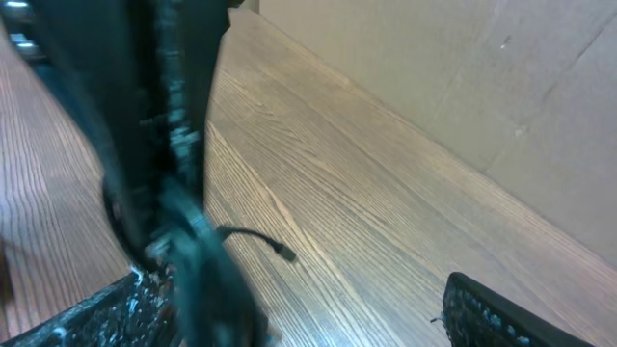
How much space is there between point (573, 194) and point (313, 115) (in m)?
0.49

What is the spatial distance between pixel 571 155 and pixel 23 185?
0.86m

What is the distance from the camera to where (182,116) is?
74mm

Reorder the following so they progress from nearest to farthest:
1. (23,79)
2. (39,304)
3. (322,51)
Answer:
(39,304)
(23,79)
(322,51)

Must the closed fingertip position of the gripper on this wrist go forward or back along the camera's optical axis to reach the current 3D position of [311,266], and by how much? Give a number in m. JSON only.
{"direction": "forward", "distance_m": 0.350}

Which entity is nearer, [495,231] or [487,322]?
[487,322]

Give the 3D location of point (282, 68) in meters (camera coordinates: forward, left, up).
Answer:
(0.802, 0.059, 0.264)

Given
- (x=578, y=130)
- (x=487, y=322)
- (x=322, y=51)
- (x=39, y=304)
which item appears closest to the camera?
(x=487, y=322)

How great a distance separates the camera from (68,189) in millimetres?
480

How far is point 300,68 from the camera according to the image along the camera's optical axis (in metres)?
0.81

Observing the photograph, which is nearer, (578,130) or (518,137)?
(578,130)

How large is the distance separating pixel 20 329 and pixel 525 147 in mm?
767

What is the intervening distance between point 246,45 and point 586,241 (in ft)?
2.83

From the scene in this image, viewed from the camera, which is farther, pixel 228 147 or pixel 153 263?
pixel 228 147

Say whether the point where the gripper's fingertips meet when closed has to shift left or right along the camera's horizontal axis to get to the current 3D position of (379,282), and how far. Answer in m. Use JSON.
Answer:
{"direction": "right", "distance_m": 0.104}

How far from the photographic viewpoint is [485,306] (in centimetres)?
7.4

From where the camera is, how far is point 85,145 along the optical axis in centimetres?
54.4

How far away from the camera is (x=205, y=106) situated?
7.9 cm

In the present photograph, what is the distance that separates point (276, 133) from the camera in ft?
2.06

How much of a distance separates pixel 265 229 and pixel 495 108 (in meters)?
0.46

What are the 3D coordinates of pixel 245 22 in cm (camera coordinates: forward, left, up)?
(96.3, 18.7, 46.2)

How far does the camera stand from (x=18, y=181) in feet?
1.57

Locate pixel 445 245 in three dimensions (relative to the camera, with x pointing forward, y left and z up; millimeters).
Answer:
(497, -223, -117)

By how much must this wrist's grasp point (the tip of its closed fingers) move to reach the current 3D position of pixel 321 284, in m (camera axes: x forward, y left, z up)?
(0.333, -0.022, -0.120)

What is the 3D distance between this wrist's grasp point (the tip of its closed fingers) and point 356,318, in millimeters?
351

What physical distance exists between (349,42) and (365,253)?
0.53m

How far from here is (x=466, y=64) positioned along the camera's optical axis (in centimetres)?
57.2
